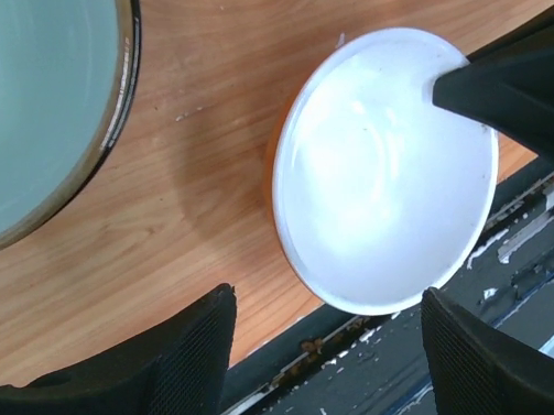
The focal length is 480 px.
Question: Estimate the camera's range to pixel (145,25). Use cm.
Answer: Maybe 19.6 cm.

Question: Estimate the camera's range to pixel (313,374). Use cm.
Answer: Maybe 26.0 cm.

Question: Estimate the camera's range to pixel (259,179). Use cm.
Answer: Maybe 22.7 cm.

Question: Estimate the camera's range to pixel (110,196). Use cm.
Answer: Maybe 19.9 cm.

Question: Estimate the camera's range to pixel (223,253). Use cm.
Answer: Maybe 22.4 cm.

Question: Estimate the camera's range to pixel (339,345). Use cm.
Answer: Maybe 26.8 cm.

